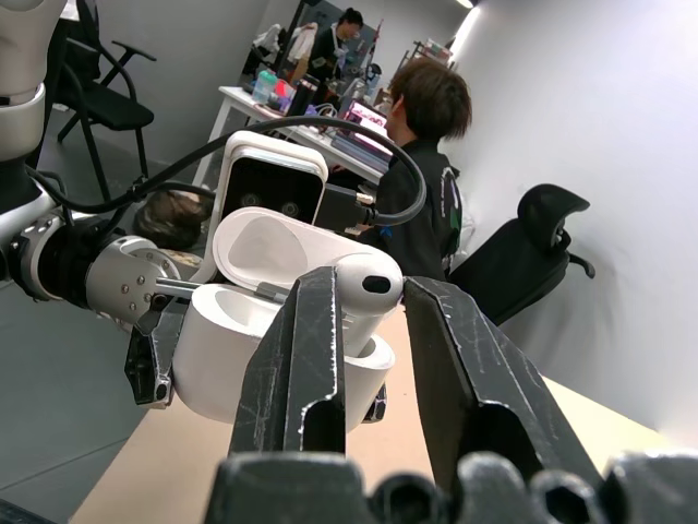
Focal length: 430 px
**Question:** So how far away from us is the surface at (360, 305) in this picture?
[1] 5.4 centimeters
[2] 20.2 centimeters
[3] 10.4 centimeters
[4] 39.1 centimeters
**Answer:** 3

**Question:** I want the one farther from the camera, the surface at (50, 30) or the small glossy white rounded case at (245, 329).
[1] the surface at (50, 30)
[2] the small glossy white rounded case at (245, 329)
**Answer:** 1

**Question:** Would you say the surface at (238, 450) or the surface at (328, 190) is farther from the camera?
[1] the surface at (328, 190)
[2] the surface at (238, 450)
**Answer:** 1

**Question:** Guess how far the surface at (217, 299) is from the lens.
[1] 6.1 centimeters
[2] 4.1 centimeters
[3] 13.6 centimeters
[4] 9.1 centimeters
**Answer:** 3

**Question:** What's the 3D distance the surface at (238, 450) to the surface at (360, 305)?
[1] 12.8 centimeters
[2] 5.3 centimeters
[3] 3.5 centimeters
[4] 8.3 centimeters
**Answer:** 2

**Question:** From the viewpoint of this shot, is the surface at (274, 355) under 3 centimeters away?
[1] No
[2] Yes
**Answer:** 1

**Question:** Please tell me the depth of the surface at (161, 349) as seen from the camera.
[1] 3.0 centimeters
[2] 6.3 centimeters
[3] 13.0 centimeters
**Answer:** 3

